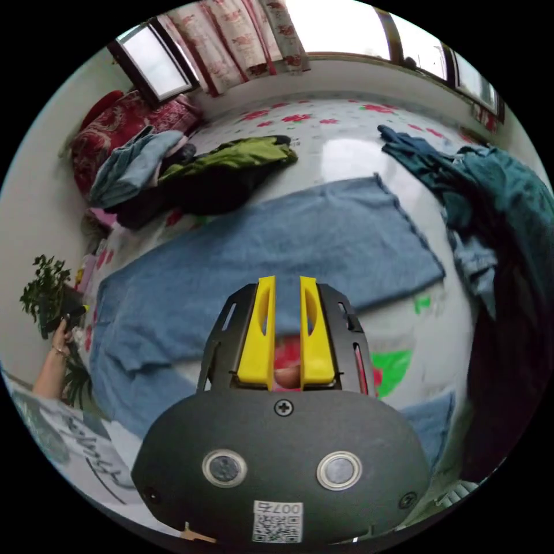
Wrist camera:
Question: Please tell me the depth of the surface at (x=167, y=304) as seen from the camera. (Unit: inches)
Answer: Depth: 14.2 in.

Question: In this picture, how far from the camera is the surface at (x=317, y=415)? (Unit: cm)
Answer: 4.1 cm or so.

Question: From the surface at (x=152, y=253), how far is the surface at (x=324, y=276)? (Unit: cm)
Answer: About 57.3 cm apart.

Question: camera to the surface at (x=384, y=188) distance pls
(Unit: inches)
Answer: The depth is 13.2 in.

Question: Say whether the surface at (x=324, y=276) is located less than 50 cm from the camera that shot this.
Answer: Yes

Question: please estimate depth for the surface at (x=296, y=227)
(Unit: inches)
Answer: Estimated at 13.8 in.

